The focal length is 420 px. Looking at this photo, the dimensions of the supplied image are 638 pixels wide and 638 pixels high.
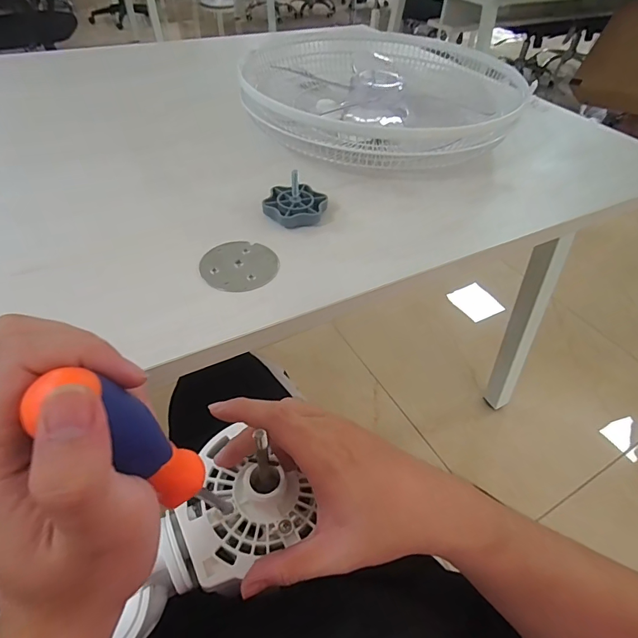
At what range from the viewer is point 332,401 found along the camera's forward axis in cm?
121.2

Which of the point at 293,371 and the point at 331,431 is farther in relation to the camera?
the point at 293,371

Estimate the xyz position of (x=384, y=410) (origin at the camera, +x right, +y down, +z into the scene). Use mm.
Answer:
(192, 267, 1227)

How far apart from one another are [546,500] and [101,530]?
1229mm

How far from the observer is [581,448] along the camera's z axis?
119.1 cm

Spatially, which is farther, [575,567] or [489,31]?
[489,31]

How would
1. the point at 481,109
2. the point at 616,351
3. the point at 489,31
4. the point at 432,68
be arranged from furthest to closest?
1. the point at 489,31
2. the point at 616,351
3. the point at 432,68
4. the point at 481,109

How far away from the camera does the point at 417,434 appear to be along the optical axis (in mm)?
1179

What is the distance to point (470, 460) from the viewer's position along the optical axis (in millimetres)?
1136

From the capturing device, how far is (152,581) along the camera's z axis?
29.6 centimetres

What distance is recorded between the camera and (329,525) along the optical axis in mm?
259

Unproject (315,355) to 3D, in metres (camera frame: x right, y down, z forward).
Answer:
(-0.009, 0.107, 1.245)

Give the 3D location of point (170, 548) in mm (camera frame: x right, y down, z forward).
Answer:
(-101, 157, 286)

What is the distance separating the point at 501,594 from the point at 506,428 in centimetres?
101.1

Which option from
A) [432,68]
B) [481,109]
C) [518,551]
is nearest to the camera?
[518,551]

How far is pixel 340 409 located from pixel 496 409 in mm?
464

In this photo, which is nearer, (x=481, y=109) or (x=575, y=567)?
(x=575, y=567)

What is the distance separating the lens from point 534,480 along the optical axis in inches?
44.15

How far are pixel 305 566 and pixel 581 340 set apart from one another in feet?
4.955

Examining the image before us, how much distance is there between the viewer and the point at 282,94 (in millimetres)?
705

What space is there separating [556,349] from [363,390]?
65.6 centimetres

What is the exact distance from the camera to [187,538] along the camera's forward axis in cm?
28.3

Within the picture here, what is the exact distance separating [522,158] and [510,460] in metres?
0.832
